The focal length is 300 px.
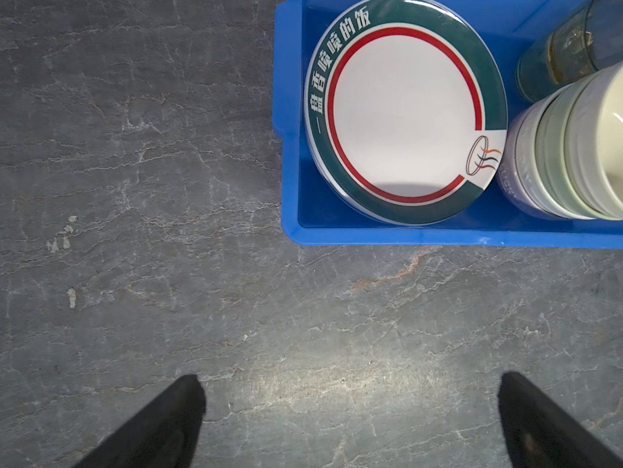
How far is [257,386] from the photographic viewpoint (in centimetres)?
32.0

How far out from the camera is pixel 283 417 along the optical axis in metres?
0.32

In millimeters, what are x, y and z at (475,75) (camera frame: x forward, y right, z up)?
(278, 165, 148)

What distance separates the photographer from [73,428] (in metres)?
0.31

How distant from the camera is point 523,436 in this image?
78 mm

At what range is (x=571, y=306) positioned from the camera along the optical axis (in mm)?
340

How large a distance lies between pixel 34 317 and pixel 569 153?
0.48 m

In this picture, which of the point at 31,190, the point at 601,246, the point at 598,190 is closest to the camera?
the point at 598,190

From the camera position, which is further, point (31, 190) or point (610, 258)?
point (610, 258)

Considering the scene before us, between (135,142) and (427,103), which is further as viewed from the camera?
(135,142)

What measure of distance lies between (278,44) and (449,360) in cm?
34.0

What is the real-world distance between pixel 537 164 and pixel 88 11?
436mm

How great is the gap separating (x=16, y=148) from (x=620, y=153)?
1.786 feet

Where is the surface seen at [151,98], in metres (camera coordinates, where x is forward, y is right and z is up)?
(0.309, -0.154, 0.125)

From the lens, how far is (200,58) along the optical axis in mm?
311

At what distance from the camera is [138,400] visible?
314 millimetres

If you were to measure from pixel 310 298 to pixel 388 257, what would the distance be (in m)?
0.10

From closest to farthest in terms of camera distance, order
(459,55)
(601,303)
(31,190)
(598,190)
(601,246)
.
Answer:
(598,190), (601,246), (459,55), (31,190), (601,303)

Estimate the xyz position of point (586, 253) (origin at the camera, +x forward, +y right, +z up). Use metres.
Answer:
(0.341, 0.347, -0.023)

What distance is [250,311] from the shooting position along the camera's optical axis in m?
0.32

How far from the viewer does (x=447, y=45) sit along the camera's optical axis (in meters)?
0.28

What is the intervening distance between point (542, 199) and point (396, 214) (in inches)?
5.20

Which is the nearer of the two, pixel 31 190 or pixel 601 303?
pixel 31 190
